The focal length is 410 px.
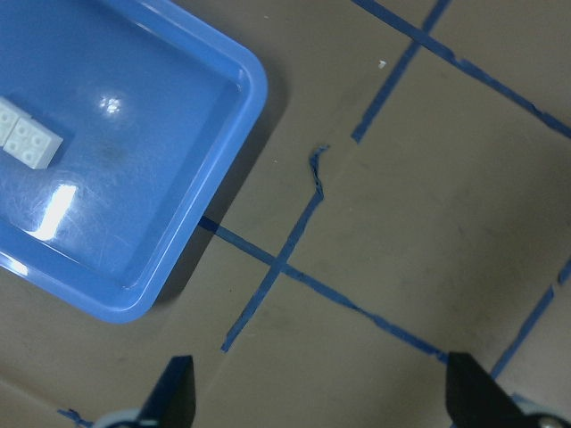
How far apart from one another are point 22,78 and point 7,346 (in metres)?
0.250

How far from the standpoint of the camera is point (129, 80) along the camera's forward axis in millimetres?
362

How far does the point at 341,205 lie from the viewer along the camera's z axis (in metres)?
0.377

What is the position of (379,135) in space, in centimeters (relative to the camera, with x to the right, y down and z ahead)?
(8.2, -7.1, 36.9)

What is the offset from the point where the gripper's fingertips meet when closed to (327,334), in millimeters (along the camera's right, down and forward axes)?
(27, 56, 234)

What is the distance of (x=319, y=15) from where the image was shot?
0.355 metres

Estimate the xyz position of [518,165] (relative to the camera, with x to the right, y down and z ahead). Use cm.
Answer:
(20.9, -4.5, 37.3)

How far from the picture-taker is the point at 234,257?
0.384m

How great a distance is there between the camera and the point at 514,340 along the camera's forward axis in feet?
1.300

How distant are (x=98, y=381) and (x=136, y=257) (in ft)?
0.428

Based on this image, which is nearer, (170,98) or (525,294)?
(170,98)

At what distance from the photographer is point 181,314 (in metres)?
0.391

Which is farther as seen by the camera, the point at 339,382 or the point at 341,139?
the point at 339,382

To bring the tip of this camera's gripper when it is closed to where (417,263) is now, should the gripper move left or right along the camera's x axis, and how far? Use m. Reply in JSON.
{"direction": "right", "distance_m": 0.109}

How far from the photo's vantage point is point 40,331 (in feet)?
1.287

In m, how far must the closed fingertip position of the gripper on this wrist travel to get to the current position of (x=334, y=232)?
0.227

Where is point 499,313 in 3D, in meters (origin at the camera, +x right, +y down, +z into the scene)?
(0.201, 0.093, 0.393)

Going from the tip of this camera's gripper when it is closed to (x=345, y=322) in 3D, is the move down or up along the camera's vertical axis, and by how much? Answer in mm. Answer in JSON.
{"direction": "down", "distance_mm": 44}

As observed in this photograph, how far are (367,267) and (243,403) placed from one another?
180 millimetres

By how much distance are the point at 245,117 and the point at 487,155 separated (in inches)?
8.58

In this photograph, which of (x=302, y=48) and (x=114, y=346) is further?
(x=114, y=346)

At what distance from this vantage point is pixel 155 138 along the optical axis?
369 mm

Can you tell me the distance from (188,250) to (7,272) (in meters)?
0.172

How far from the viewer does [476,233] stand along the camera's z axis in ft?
1.252

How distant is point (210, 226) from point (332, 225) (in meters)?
0.112
